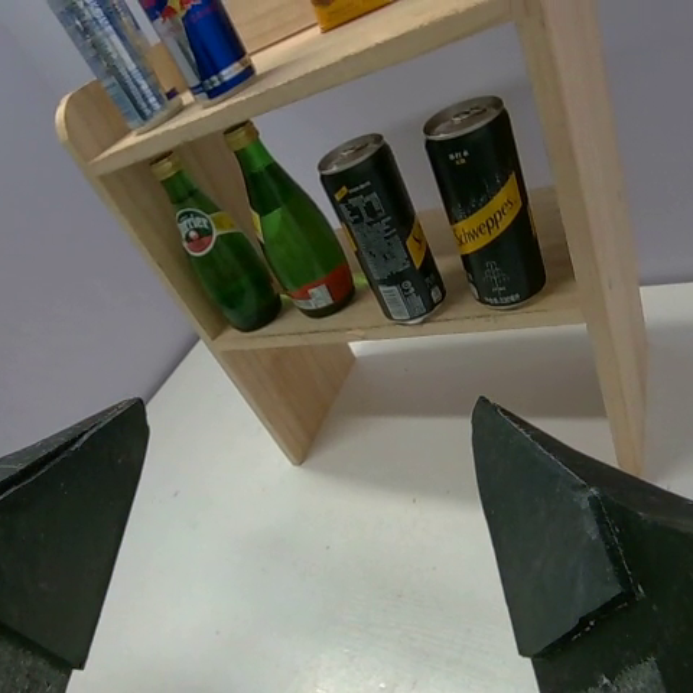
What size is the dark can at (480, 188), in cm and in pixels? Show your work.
True size ≈ 15.1 cm
Edge pixels: (459, 102), (511, 308)
Size in pixels = √((511 − 459)² + (308 − 102)²) = 212 px
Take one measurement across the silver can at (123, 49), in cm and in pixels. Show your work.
True size ≈ 4.8 cm
Edge pixels: (92, 69), (143, 37)
Size in pixels = √((143 − 92)² + (69 − 37)²) = 60 px
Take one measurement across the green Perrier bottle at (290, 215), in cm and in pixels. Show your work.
True size ≈ 5.8 cm
Edge pixels: (257, 233), (315, 203)
Size in pixels = √((315 − 257)² + (233 − 203)²) = 65 px
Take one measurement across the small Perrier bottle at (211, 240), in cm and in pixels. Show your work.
True size ≈ 5.3 cm
Edge pixels: (188, 256), (236, 225)
Size in pixels = √((236 − 188)² + (256 − 225)²) = 57 px
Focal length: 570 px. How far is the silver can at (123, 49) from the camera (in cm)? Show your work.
Depth = focal length × true size / size in pixels = 570 × 4.8 / 60 = 45.6 cm
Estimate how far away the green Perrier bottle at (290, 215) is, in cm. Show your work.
Depth = focal length × true size / size in pixels = 570 × 5.8 / 65 = 50.9 cm
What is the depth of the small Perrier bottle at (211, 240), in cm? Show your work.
Depth = focal length × true size / size in pixels = 570 × 5.3 / 57 = 53.0 cm
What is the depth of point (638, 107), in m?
0.578
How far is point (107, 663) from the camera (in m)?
0.619
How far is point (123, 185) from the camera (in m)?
0.524
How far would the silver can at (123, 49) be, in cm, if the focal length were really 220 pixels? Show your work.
Depth = focal length × true size / size in pixels = 220 × 4.8 / 60 = 17.6 cm
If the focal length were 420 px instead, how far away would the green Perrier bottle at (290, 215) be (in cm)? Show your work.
Depth = focal length × true size / size in pixels = 420 × 5.8 / 65 = 37.5 cm
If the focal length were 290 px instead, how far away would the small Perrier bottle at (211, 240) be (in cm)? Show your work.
Depth = focal length × true size / size in pixels = 290 × 5.3 / 57 = 27.0 cm
